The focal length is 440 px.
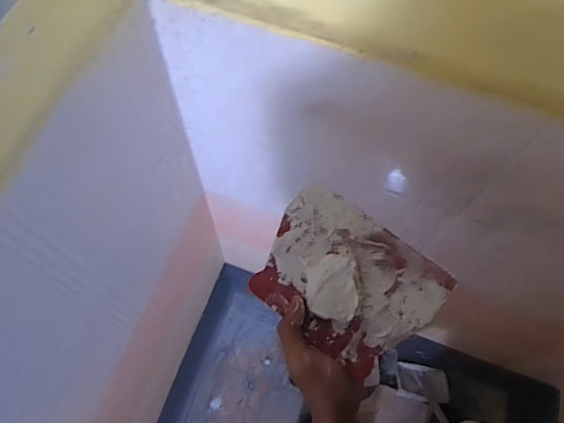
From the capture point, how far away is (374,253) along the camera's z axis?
43.3cm

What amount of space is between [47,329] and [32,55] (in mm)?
326

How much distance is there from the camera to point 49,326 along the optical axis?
1.761 ft

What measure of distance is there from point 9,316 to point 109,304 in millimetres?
217

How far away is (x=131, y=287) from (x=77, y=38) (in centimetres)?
43.2

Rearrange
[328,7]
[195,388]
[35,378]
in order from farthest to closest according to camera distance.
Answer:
[195,388], [35,378], [328,7]

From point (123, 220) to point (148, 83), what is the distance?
211 mm

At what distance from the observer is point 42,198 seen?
0.465 meters

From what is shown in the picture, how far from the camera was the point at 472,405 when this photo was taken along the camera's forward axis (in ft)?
5.180

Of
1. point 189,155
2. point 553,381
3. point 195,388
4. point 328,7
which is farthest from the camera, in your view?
point 195,388

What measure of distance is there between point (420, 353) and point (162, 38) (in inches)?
56.85

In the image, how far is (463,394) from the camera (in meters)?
1.587

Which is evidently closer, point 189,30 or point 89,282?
point 189,30

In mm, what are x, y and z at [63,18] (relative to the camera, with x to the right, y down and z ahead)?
(-202, -179, 404)

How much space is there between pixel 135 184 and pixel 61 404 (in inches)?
12.71

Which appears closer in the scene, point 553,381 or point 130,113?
point 130,113

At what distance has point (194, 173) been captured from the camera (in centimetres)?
85.7

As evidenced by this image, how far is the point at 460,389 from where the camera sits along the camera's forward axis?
1.590m

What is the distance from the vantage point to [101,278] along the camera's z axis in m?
0.636

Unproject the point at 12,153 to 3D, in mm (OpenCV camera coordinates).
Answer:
(-242, -52, 392)

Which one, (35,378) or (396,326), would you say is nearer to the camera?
(396,326)

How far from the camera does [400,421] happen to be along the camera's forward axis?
4.968 ft

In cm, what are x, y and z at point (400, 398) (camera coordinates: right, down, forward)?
(42.2, 66.5, 155.3)
